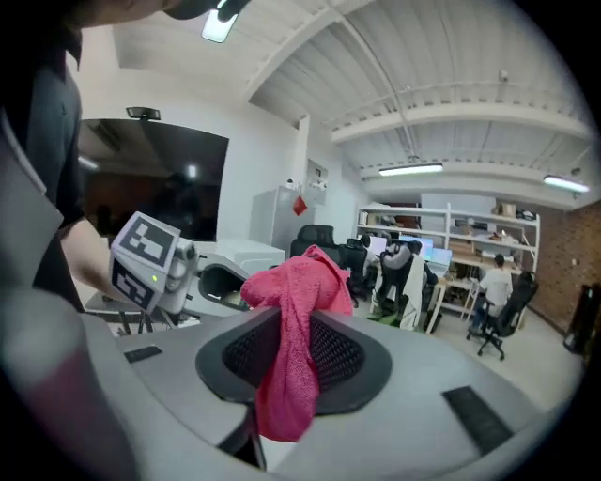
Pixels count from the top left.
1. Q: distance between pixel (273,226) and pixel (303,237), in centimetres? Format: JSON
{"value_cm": 28}
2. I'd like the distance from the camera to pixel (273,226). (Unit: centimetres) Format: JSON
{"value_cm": 122}
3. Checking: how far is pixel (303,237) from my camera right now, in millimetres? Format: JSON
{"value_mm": 1221}
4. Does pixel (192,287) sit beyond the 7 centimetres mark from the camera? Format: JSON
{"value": true}
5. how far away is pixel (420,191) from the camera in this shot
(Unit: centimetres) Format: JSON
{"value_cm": 268}
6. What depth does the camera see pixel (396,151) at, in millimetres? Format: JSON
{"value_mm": 2116}
